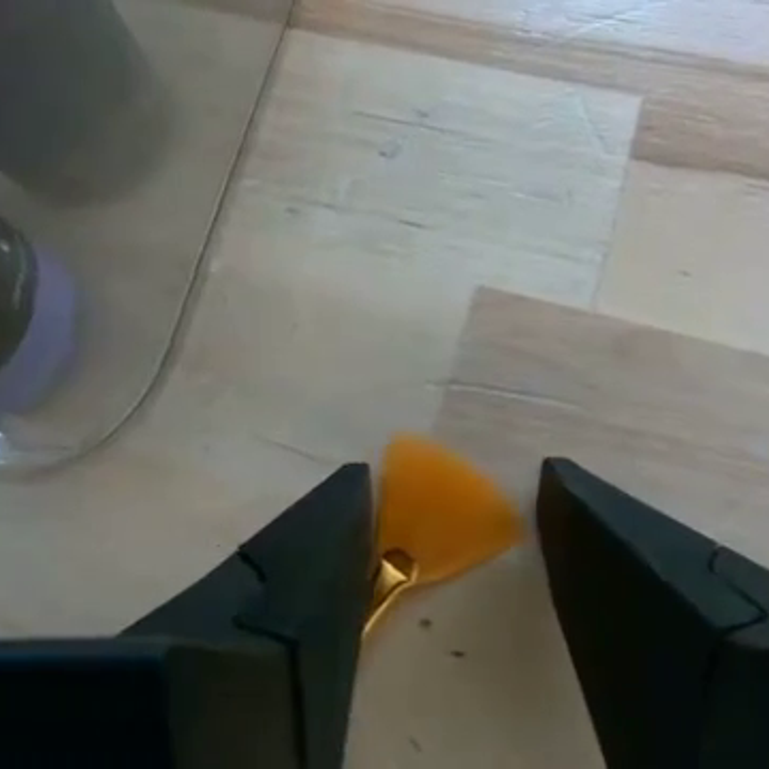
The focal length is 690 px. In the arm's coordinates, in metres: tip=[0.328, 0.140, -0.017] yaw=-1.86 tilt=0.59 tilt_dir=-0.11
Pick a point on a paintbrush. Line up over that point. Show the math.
Paintbrush: at (445, 513)
Going straight down, the gripper lands at: (472, 494)
Gap right in the image ≈ -0.003 m
Gap up in the image ≈ -0.003 m
Image right, in the arm's axes = (cos(yaw), sin(yaw)) = (cos(-1.86), sin(-1.86)) = (-0.285, -0.958)
Image up, in the arm's axes = (-sin(yaw), cos(yaw)) = (0.958, -0.285)
Move = gap right * image right + gap up * image up = -0.003 * (-0.285, -0.958) + (-0.003) * (0.958, -0.285) = (-0.002, 0.004) m
New position = tip + move = (0.328, 0.140) + (-0.002, 0.004) = (0.326, 0.144) m
Length of the move = sqrt((-0.002)^2 + 0.004^2) = 0.004 m
Lined up before the move (within 0.02 m)? 0.004 < 0.02, so yes
